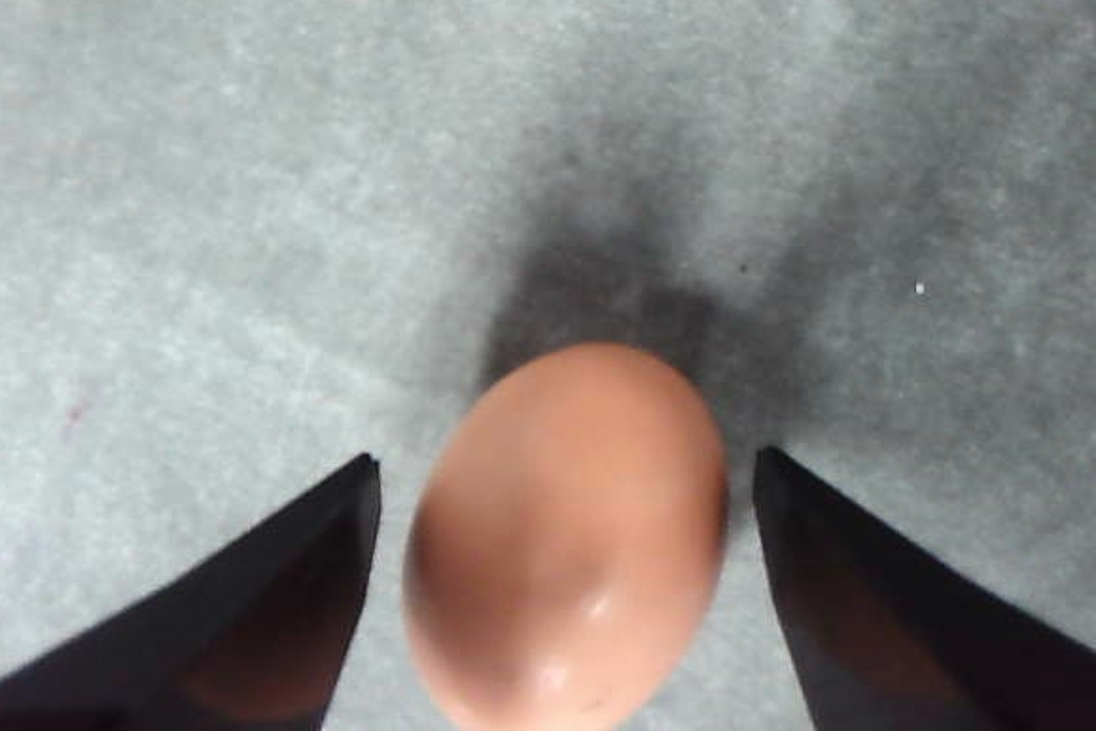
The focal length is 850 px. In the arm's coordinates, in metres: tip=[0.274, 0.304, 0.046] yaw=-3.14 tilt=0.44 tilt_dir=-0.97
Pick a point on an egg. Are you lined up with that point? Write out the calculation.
Egg: at (566, 531)
Spot straight below the gripper: (572, 478)
Offset right in the image ~ 0.004 m
Offset up in the image ~ -0.002 m
Image right, in the arm's axes = (cos(yaw), sin(yaw)) = (cos(-3.14), sin(-3.14)) = (-1.000, -0.002)
Image up, in the arm's axes = (-sin(yaw), cos(yaw)) = (0.002, -1.000)
Move = offset right * image right + offset up * image up = 0.004 * (-1.000, -0.002) + (-0.002) * (0.002, -1.000) = (-0.004, 0.002) m
New position = tip + move = (0.274, 0.304) + (-0.004, 0.002) = (0.270, 0.306) m
Length of the move = sqrt((-0.004)**2 + 0.002**2) = 0.004 m
Lined up (within 0.02 m)? 0.004 < 0.02, so yes
